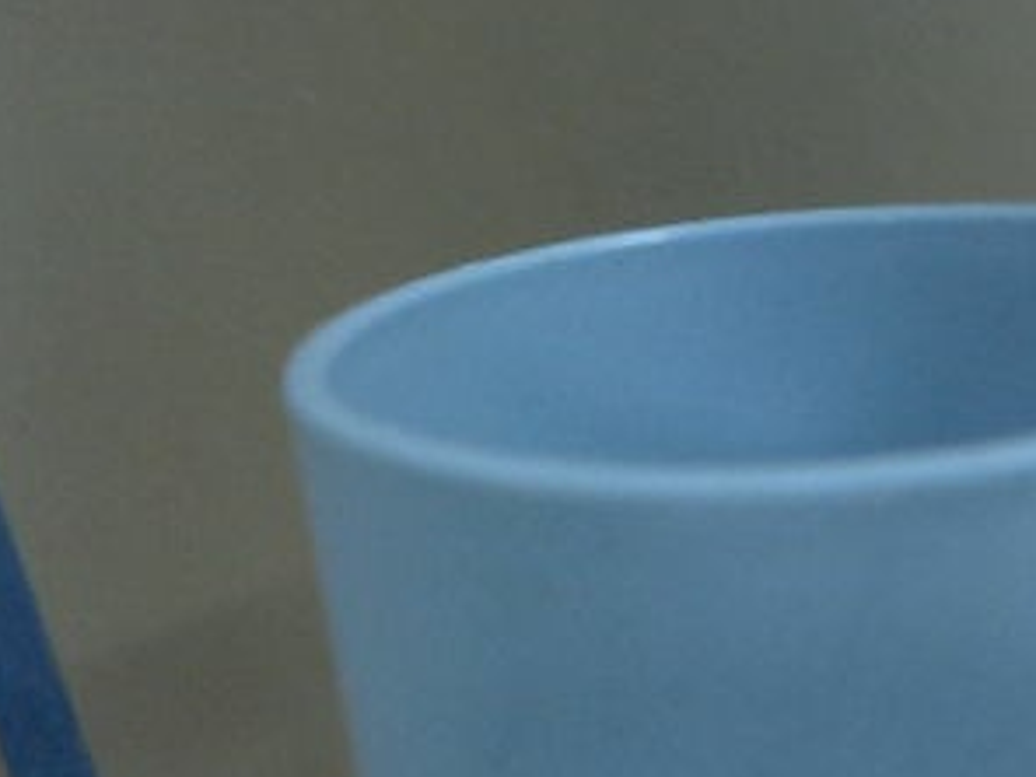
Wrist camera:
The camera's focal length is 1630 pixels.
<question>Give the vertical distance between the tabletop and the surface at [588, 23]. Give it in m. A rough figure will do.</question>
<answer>roughly 0.00m</answer>
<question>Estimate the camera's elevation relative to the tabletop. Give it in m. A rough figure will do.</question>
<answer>roughly 0.22m</answer>
